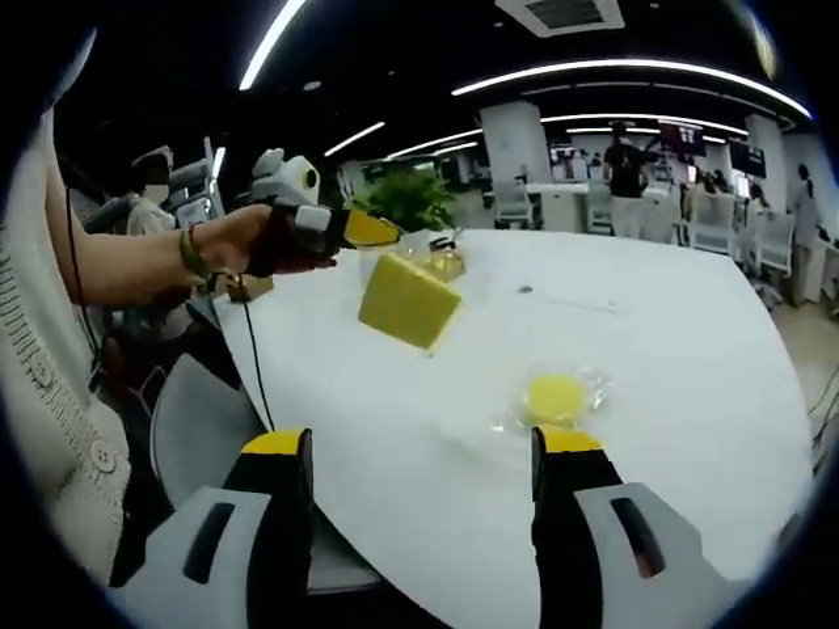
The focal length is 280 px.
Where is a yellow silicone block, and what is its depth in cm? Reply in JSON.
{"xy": [407, 304], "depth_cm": 25.5}
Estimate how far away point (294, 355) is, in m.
0.589
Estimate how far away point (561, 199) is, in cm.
268.7
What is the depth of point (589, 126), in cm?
365.0
